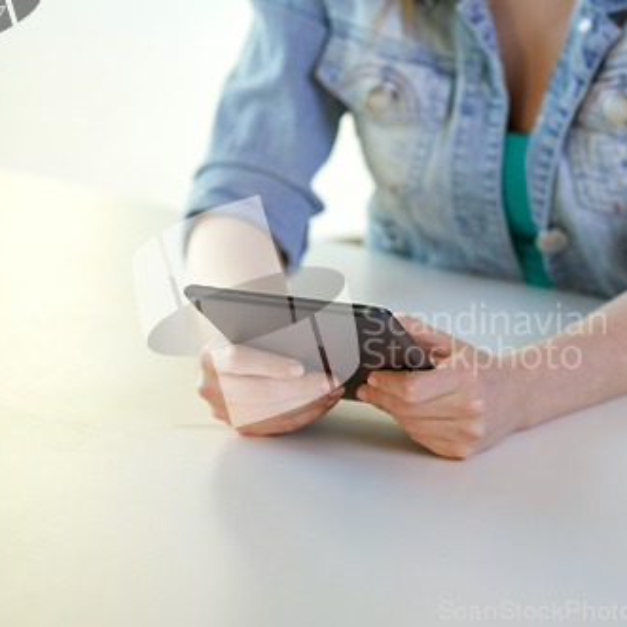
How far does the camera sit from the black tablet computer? 70.2 centimeters
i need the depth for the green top 101.1 centimeters
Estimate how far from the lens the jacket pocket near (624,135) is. 93.2 centimeters
